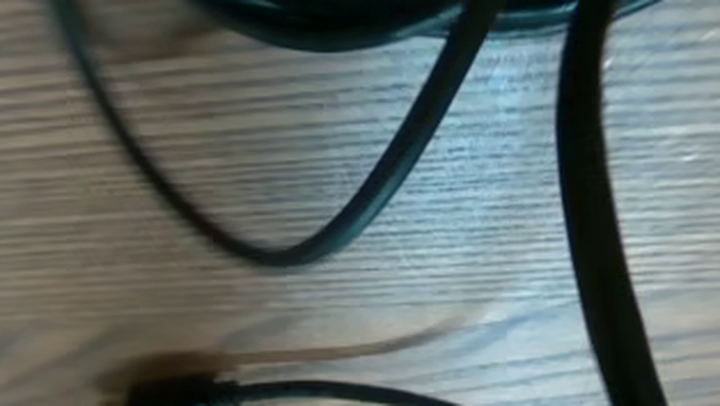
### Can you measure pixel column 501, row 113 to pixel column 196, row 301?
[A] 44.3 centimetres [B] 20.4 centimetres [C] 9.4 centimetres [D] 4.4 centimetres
[C] 9.4 centimetres

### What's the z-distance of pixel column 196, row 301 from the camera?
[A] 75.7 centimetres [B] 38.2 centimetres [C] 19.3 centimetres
[C] 19.3 centimetres

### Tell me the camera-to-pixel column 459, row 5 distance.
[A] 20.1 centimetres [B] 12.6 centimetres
[B] 12.6 centimetres

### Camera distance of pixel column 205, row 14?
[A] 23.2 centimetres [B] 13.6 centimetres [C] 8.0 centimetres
[B] 13.6 centimetres

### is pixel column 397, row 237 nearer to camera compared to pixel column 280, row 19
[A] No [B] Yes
[A] No

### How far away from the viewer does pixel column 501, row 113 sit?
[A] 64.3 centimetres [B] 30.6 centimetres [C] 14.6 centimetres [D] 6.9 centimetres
[C] 14.6 centimetres

